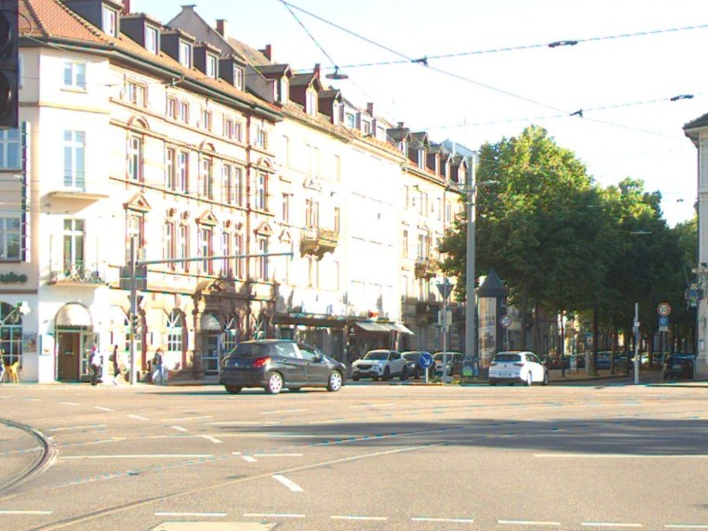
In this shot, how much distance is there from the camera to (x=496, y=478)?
45.3 ft

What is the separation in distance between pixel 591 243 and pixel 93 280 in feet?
85.2

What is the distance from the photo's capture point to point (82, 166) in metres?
60.4

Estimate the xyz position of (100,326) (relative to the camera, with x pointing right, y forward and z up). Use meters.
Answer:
(-11.37, 59.93, -2.67)

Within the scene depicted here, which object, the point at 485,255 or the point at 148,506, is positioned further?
the point at 485,255

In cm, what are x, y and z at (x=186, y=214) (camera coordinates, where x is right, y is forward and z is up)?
(-847, 6762, 242)

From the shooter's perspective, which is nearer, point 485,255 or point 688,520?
point 688,520

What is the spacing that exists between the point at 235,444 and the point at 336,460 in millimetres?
2598

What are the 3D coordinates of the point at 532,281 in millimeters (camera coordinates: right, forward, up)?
(10144, 73329, -865)

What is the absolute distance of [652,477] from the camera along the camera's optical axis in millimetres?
13992

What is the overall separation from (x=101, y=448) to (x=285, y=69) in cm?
6311

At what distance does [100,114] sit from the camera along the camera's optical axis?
198 ft

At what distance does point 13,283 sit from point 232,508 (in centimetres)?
4972

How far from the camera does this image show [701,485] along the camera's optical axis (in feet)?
43.3

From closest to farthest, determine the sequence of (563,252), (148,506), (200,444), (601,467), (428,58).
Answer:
(148,506) < (601,467) < (200,444) < (428,58) < (563,252)

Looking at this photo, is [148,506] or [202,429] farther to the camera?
[202,429]

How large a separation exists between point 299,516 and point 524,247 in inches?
2270

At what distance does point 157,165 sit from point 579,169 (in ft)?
72.7

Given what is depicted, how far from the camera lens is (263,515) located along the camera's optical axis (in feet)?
35.1

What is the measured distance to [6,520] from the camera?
1042cm

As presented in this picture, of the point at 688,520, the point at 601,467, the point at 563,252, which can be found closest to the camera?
the point at 688,520

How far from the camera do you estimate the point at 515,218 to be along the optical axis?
66.2 m

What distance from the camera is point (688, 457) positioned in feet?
53.5
